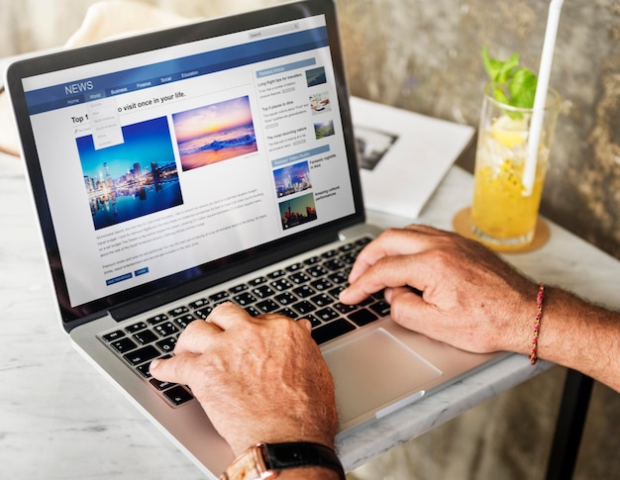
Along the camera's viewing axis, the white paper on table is one hundred seventeen centimetres out.
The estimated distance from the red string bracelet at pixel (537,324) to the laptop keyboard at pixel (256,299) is twenty-three centimetres.
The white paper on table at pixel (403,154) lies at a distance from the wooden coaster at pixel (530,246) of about nineteen centimetres.
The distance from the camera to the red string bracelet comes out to ninety centimetres.
